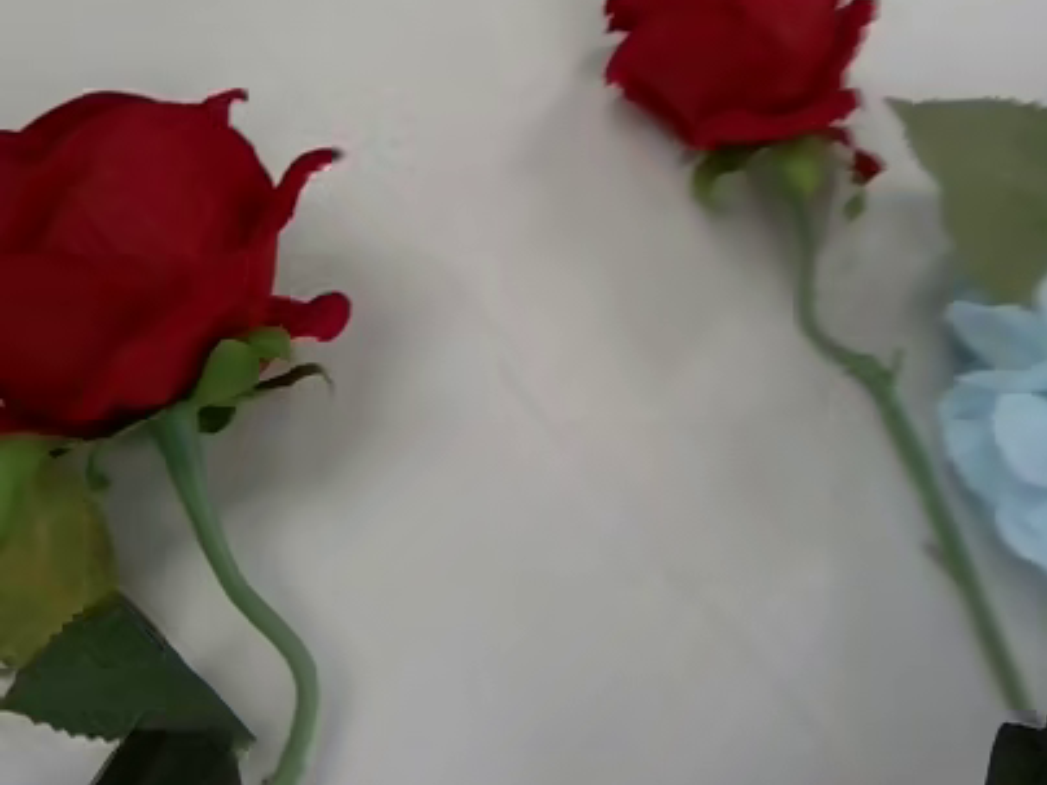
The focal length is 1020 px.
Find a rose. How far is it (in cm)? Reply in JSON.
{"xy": [117, 250], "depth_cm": 17.7}
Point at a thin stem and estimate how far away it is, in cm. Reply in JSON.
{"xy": [174, 436], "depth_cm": 20.4}
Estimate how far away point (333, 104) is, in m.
0.287
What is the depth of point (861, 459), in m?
0.310
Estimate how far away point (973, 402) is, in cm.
31.3
